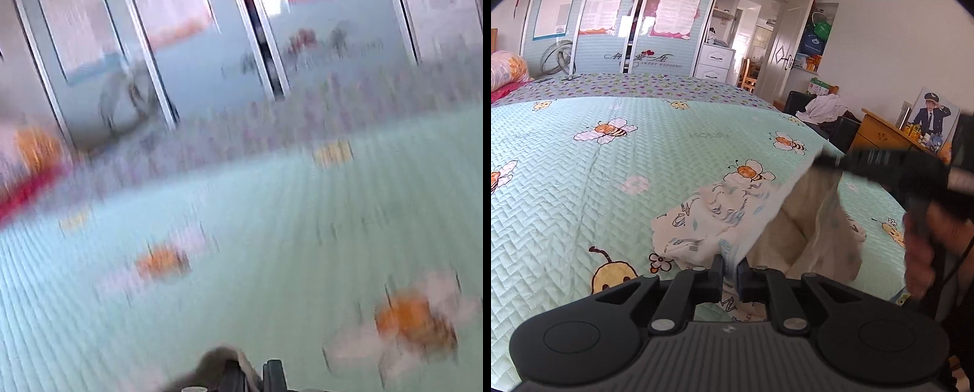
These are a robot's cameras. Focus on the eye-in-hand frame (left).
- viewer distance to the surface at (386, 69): 1468 mm
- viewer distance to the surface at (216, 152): 1180 mm
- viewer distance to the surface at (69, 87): 2707 mm
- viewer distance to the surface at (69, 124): 2797 mm
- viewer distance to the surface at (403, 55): 2307 mm
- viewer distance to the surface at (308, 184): 755 mm
